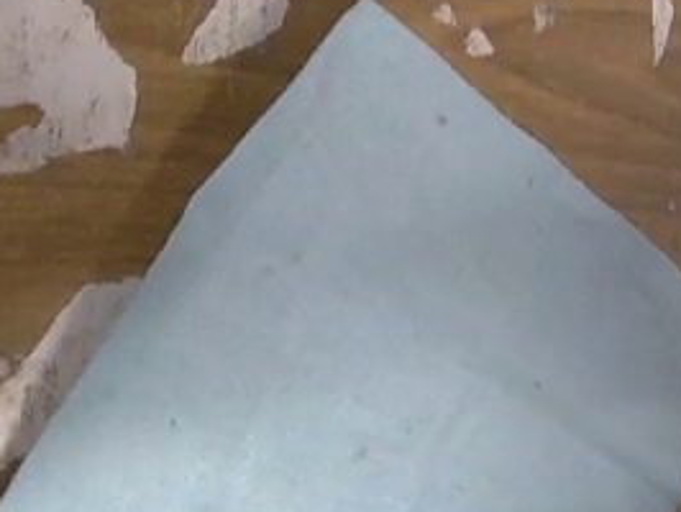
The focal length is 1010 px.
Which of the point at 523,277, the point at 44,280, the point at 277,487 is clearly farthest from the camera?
the point at 523,277

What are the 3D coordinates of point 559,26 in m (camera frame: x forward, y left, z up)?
(0.174, -0.038, 0.040)

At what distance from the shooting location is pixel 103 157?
0.435 feet

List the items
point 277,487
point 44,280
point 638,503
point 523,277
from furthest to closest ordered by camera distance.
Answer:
point 638,503 > point 523,277 > point 277,487 > point 44,280

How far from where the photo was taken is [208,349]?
145 millimetres

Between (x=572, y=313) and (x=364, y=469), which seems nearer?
(x=364, y=469)

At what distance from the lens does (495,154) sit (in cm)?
17.0

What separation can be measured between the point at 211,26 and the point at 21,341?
50 mm

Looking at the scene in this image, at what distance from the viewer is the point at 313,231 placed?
15.2 cm

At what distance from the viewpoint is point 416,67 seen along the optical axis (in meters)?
0.158

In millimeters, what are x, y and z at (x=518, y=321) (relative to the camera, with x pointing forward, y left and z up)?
(177, -31, -11)

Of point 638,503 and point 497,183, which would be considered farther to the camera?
point 638,503

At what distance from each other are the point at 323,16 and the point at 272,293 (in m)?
0.041

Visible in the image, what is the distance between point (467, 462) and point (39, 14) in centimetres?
10.2

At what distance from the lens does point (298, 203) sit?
0.150m

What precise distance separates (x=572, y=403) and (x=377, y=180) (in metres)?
0.061

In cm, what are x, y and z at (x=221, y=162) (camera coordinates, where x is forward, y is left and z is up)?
(14.2, 1.7, 1.3)

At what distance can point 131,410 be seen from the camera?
0.458ft

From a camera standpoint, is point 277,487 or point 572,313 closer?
point 277,487

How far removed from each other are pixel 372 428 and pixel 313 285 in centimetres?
2.7

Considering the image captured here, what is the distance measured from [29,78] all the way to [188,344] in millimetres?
43

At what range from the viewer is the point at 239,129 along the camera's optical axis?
143 mm

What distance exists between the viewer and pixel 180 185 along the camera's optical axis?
5.49 inches
